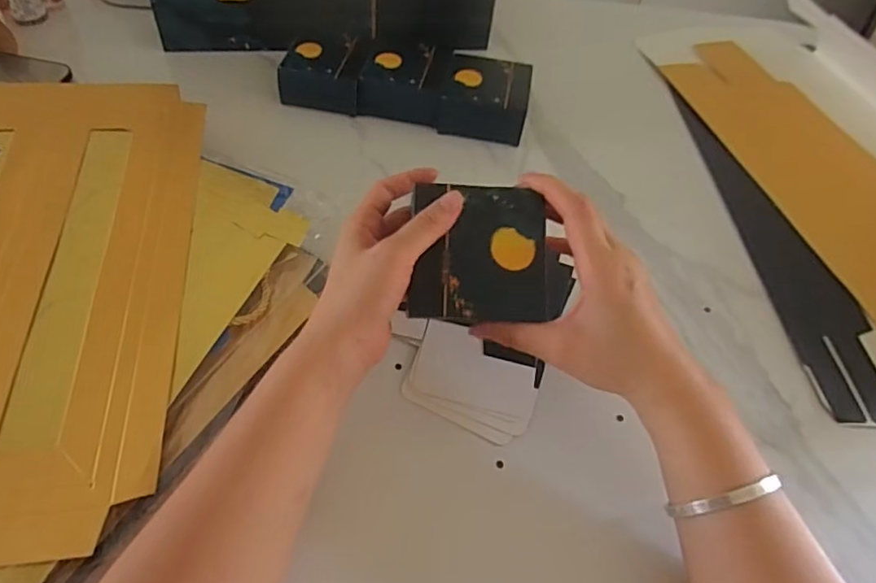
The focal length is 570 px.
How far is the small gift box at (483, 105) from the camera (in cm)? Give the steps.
Endpoints: (440, 91), (528, 107)
Actual size: about 9.3 cm
Size in pixels = sqrt((528 - 440)^2 + (107 - 91)^2) = 89 px
Depth = focal length * actual size / size in pixels = 570 * 9.3 / 89 = 59.6 cm
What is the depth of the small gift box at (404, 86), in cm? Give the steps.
Endpoints: (359, 74), (442, 89)
Actual size: about 9.0 cm
Size in pixels = sqrt((442 - 359)^2 + (89 - 74)^2) = 84 px
Depth = focal length * actual size / size in pixels = 570 * 9.0 / 84 = 61.1 cm
